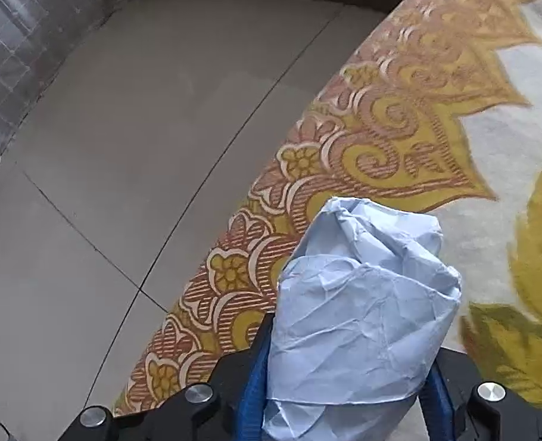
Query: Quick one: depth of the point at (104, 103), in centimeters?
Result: 70.3 cm
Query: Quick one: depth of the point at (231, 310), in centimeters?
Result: 15.6 cm
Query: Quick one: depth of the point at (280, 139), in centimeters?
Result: 53.0 cm
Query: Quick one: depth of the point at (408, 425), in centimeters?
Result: 11.7 cm
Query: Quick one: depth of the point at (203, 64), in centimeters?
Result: 64.5 cm
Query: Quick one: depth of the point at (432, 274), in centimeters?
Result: 8.2 cm
